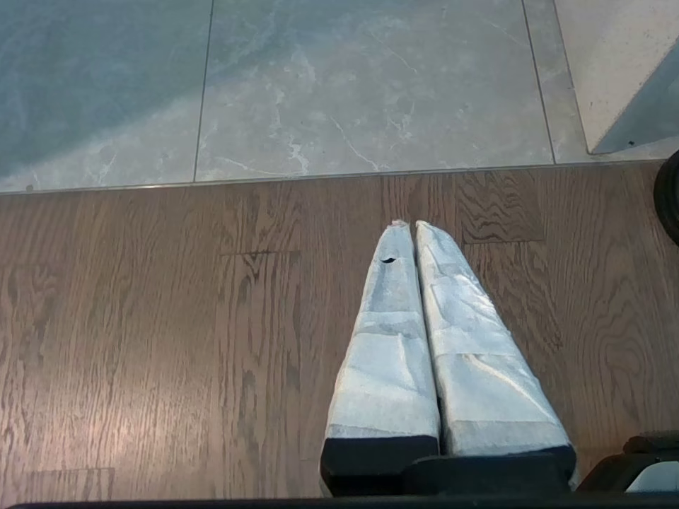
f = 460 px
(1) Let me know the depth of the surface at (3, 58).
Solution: The camera is 94.3 centimetres from the surface at (3, 58).
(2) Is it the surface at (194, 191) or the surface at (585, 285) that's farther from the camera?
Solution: I think the surface at (194, 191).
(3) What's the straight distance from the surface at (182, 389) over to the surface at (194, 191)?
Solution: Straight line: 32.7 centimetres.
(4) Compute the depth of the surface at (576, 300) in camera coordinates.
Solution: About 68.6 centimetres.
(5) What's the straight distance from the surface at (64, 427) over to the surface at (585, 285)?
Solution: I get 81.2 centimetres.
